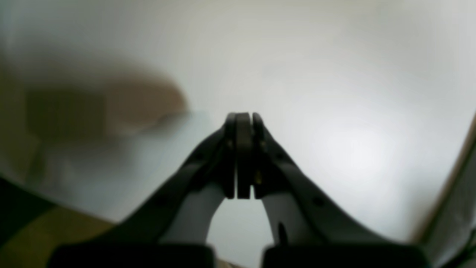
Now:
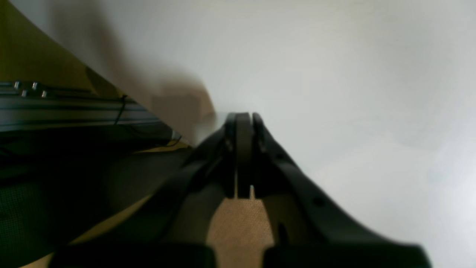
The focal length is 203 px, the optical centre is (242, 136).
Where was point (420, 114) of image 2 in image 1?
[212, 116]
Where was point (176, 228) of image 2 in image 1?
on the gripper
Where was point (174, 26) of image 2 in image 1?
out of view
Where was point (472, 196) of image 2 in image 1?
hidden
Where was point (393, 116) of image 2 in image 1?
[194, 120]
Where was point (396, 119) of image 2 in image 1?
[197, 122]
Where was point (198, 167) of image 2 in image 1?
on the gripper
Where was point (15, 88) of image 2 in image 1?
out of view
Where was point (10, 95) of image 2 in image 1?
out of view
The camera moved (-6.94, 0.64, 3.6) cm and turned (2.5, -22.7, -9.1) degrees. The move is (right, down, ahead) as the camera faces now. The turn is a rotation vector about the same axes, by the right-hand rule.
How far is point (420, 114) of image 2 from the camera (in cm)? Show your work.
Match in image 1: (212, 116)
Lens distortion: small
Corrected for the turn = (212, 116) rotated by (-2.5, 22.7, 9.1) degrees = (296, 127)
Shift in x = 296 - 420 = -124 px
Pixels from centre = 296 - 242 = 54 px
Depth = (focal length × move right - pixels from centre × move ahead) / shift = (203 × (-6.94) - 54 × 3.6) / (-124) = (-1408.82 - 194.4) / (-124) = -1603.22 / (-124) = 12.9 cm
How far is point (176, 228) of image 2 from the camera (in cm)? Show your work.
Match in image 1: it moves with the camera, so can't triangulate
Depth by eye ≈ 5.9 cm
